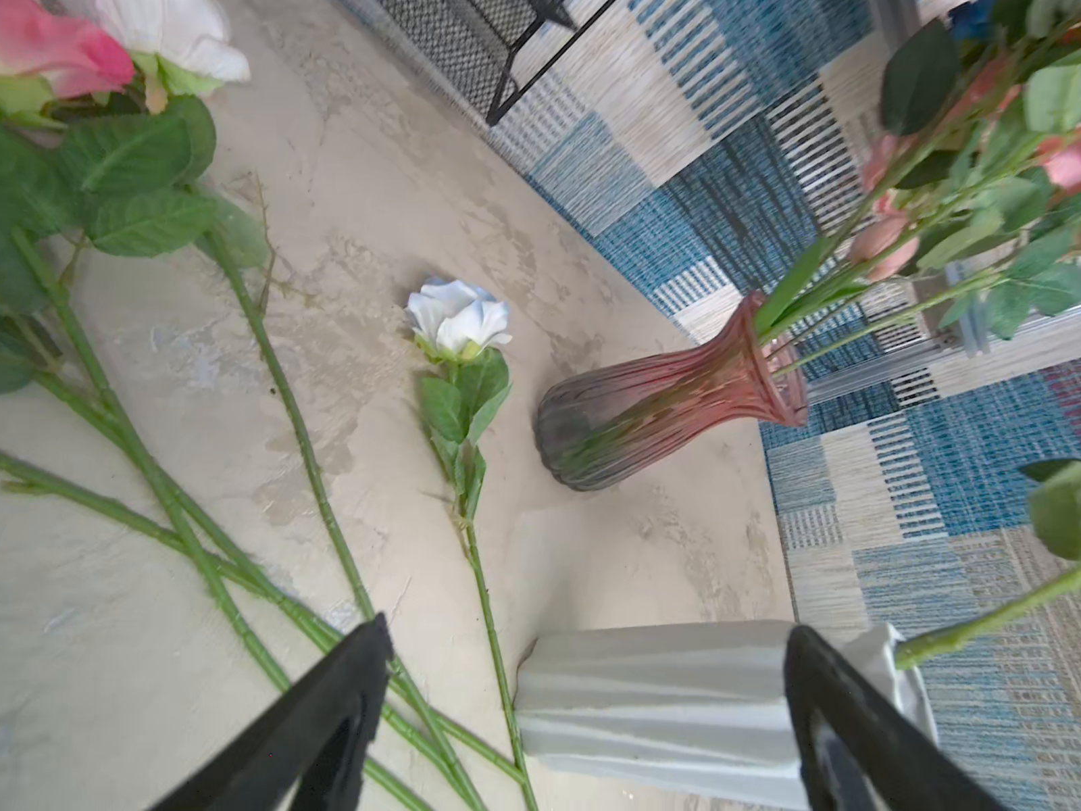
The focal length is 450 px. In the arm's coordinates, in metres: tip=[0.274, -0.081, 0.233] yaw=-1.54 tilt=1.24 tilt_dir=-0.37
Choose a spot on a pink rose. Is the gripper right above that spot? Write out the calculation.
Pink rose: pixel (74, 60)
Spot straight below the gripper: (236, 694)
Error right in the image ≈ -0.162 m
Error up in the image ≈ 0.223 m
Image right, in the arm's axes = (cos(yaw), sin(yaw)) = (cos(-1.54), sin(-1.54)) = (0.031, -1.000)
Image up, in the arm's axes = (-sin(yaw), cos(yaw)) = (1.000, 0.031)
Move = error right × image right + error up × image up = -0.162 × (0.031, -1.000) + 0.223 × (1.000, 0.031) = (0.218, 0.169) m
Target = tip + move = (0.274, -0.081) + (0.218, 0.169) = (0.492, 0.088) m
Length of the move = √(0.218² + 0.169²) = 0.276 m
Lined up (within 0.02 m)? 0.276 ≥ 0.02, so no
